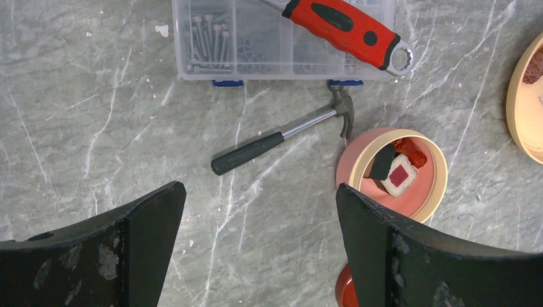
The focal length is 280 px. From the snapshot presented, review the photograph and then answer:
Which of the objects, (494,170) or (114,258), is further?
(494,170)

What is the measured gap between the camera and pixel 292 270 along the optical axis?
347 mm

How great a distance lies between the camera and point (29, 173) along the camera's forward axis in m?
0.258

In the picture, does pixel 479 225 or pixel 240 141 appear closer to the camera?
pixel 240 141

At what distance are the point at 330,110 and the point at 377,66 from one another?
6.7 cm

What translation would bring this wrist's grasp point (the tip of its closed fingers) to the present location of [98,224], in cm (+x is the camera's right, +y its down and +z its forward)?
(-4.8, 0.4, -6.3)

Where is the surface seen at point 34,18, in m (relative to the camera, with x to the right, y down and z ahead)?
(-0.202, -0.117, 0.234)

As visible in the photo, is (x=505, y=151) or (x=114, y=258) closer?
(x=114, y=258)

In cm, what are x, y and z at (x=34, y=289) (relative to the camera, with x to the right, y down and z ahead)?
(-4.9, 2.8, 5.7)

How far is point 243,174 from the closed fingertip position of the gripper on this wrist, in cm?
15.8

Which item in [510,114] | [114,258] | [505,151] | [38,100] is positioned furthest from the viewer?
[505,151]

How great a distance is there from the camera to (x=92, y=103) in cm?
25.7

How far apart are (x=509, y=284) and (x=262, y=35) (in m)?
0.235

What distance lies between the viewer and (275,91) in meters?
0.294

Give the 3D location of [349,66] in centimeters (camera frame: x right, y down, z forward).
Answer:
(7.4, -8.4, 26.1)

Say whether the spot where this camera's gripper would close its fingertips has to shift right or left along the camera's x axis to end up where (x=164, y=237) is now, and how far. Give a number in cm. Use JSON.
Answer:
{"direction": "left", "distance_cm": 4.0}

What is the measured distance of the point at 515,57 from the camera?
0.355 meters

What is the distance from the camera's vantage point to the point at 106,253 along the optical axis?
7.9 centimetres

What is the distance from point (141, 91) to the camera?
10.42 inches

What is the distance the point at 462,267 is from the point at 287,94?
26.1cm

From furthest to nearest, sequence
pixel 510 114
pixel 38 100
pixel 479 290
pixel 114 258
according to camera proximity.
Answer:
pixel 510 114, pixel 38 100, pixel 114 258, pixel 479 290

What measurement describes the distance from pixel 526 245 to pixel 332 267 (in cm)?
33.8

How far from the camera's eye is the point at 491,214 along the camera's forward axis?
0.405m

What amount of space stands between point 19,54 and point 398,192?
0.399 metres

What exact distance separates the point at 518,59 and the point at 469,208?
0.682 feet

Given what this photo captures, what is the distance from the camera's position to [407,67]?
262 millimetres

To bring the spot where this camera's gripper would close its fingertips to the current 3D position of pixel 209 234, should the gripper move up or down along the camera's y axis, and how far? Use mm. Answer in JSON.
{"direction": "down", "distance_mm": 72}
